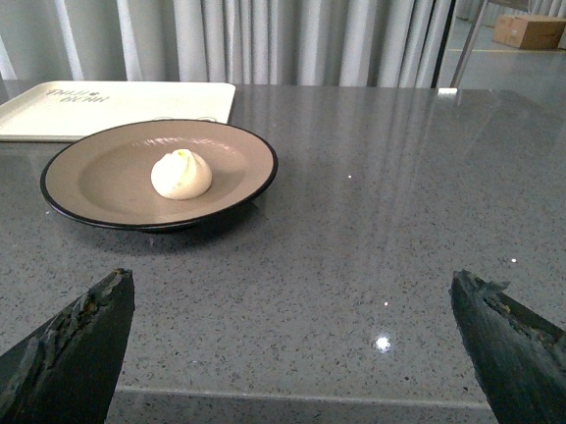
- If the robot turns its camera a little to the right, does the tray located at column 96, row 109 move toward the middle of the view?
Options: yes | no
- no
- Which way does the bun travel if it's shoved outward, away from the photo's middle, right or left?
Options: right | left
- left
- Cropping away the half of the image without the bun, which half would be kept, left or right?
Options: left | right
- left
